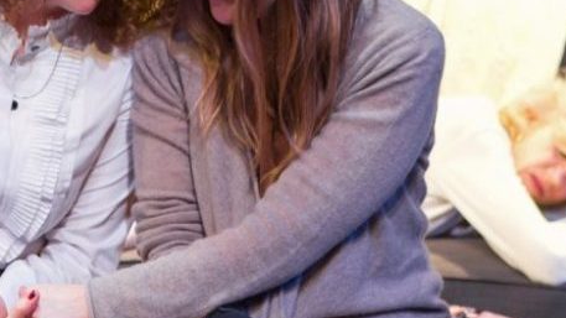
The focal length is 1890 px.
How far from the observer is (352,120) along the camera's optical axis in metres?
2.30

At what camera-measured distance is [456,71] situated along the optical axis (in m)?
3.59

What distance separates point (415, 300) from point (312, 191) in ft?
0.63

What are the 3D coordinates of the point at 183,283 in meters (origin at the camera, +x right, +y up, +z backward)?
(-0.12, -0.15, -2.29)

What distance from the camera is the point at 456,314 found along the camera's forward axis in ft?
8.92

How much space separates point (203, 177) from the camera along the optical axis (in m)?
2.38

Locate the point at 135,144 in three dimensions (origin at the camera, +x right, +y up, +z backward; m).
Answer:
(-0.19, 0.02, -2.44)

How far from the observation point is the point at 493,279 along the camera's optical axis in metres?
3.06

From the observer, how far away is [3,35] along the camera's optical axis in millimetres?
2396

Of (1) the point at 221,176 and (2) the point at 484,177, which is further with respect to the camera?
(2) the point at 484,177

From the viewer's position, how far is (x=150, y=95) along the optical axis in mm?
2414

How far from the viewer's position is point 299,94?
2314 millimetres

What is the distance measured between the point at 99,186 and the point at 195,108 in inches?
7.8

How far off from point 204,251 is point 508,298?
88 centimetres

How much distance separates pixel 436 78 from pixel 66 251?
54cm

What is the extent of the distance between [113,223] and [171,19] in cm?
29

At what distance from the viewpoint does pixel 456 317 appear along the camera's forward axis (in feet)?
8.89

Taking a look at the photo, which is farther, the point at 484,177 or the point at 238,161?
the point at 484,177

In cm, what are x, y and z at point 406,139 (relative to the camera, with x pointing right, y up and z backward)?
(15, 2, -230)

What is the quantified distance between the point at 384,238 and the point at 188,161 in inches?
10.6
